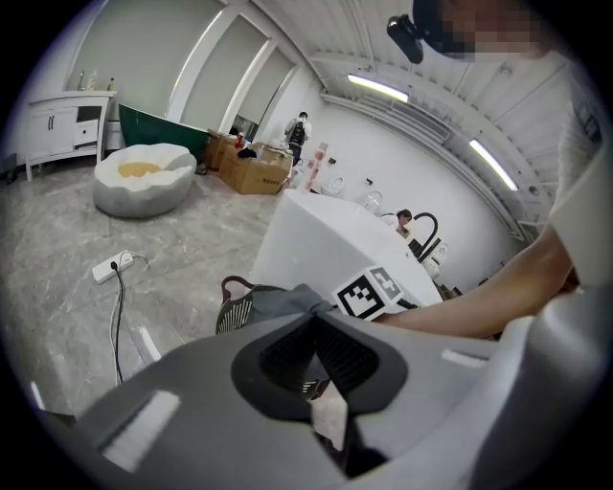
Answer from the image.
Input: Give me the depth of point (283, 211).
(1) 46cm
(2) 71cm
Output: 1
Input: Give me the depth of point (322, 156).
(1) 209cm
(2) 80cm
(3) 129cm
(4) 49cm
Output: 4
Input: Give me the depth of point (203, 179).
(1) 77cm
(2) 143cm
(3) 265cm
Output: 2
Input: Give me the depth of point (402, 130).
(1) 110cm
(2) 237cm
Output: 2
